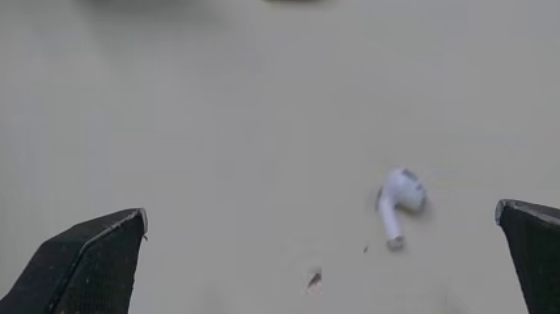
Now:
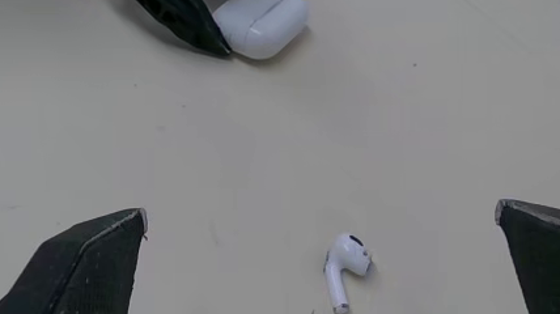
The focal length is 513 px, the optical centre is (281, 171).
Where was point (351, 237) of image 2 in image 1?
[404, 172]
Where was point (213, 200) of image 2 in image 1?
[260, 138]
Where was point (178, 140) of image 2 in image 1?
[221, 80]
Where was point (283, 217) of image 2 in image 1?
[332, 154]
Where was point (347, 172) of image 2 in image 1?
[396, 109]
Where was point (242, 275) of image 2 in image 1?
[293, 210]
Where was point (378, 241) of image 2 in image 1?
[431, 176]
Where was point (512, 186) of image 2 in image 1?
out of view
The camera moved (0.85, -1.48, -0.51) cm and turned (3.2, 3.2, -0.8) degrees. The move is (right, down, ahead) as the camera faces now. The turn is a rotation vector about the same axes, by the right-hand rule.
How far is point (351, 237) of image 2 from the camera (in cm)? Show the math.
Match in image 1: (404, 172)
Lens distortion: small
Without the rotation = (404, 172) rotated by (-3.2, -3.2, 0.8) degrees = (374, 202)
Shift in y = 202 − 237 = -35 px
Pixels from centre = 202 − 171 = 31 px
Depth = (focal length × move down − pixels from centre × move ahead) / shift = (513 × (-1.48) − 31 × (-0.51)) / (-35) = (-759.24 − (-15.81)) / (-35) = -743.43 / (-35) = 21.2 cm
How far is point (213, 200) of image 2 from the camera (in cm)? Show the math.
Match in image 1: (260, 138)
Lens distortion: small
Without the rotation = (260, 138) rotated by (-3.2, -3.2, 0.8) degrees = (232, 166)
Shift in y = 166 − 200 = -34 px
Pixels from centre = 166 − 171 = -5 px
Depth = (focal length × move down − pixels from centre × move ahead) / shift = (513 × (-1.48) − (-5) × (-0.51)) / (-34) = (-759.24 − 2.55) / (-34) = -761.79 / (-34) = 22.4 cm
